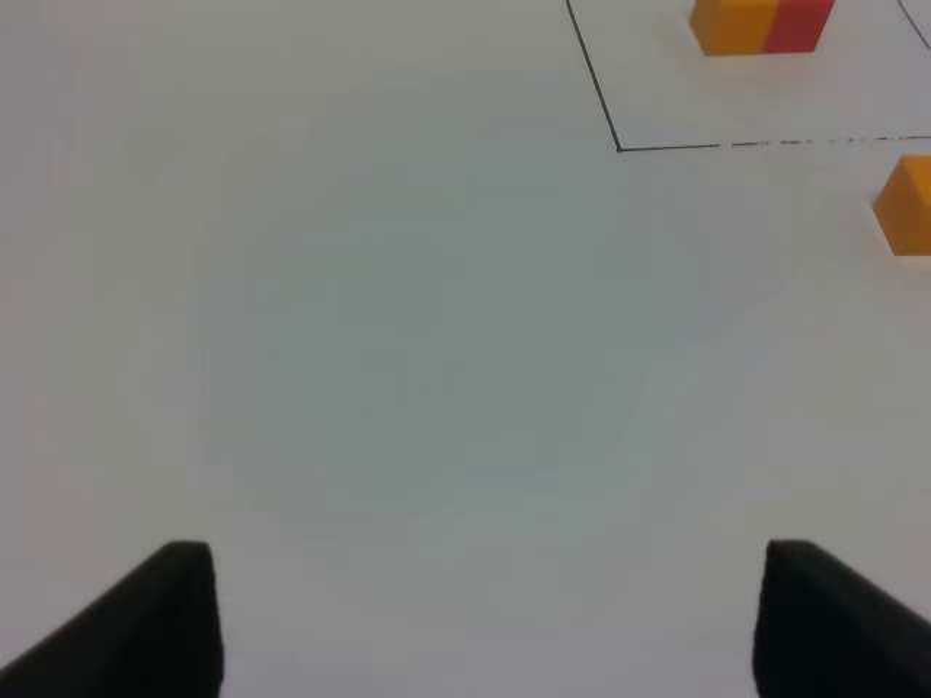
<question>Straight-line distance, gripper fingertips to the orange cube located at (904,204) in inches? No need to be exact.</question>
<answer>The distance separating the orange cube located at (904,204) from the fingertips is 17 inches.</answer>
